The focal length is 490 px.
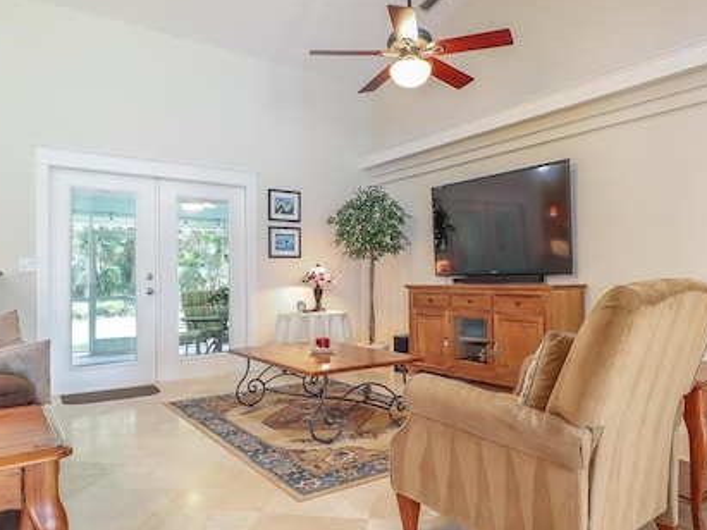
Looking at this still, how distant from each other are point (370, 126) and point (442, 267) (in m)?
2.31

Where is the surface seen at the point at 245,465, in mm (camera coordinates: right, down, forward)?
(-576, 1068, 2594)

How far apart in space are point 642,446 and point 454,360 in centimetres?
297

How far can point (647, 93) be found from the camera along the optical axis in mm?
3612

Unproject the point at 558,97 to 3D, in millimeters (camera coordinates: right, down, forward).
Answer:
(1667, -1360, 4026)

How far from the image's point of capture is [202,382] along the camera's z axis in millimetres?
4735

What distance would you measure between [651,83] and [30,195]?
4.97 metres

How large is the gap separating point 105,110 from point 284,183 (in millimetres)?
1880

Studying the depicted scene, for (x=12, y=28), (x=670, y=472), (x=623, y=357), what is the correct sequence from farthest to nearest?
(x=12, y=28), (x=670, y=472), (x=623, y=357)

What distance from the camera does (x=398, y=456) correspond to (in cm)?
185

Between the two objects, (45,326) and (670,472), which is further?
(45,326)

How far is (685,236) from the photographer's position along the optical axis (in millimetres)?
3445

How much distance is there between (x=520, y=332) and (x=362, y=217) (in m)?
2.18

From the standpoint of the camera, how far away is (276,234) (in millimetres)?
5526

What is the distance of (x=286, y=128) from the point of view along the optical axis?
5623 millimetres

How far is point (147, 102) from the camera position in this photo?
188 inches

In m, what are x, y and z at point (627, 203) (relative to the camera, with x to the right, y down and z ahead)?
(2.11, -0.47, 3.78)

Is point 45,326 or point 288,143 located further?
point 288,143

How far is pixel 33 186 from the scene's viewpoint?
423 centimetres

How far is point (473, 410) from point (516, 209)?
10.2 feet

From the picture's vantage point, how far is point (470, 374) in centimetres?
432

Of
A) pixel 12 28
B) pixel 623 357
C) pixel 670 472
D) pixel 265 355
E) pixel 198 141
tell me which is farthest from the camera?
pixel 198 141

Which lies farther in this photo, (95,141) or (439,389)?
(95,141)
